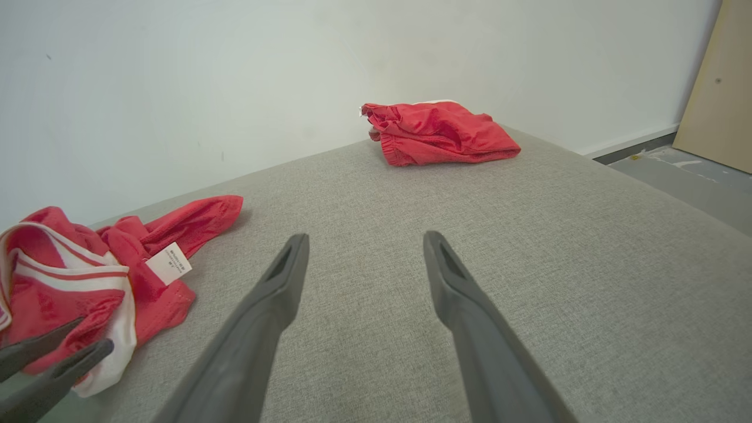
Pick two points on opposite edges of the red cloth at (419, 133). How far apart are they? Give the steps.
Actual size ≈ 17.3 cm
Endpoints: (370, 135), (505, 131)
Size in the image = √((505 - 370)² + (135 - 131)²) = 135 px
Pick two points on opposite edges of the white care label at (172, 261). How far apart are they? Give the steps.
Actual size ≈ 2.9 cm
Endpoints: (155, 273), (184, 254)
Size in the image = √((184 - 155)² + (273 - 254)²) = 35 px
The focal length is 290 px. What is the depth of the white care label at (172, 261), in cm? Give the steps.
Depth = focal length × actual size / size in the image = 290 × 2.9 / 35 = 24.0 cm
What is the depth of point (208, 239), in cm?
28.9
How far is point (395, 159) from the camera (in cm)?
33.9
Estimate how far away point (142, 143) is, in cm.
54.2
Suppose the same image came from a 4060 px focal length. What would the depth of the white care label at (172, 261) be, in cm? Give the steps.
Depth = focal length × actual size / size in the image = 4060 × 2.9 / 35 = 336.4 cm
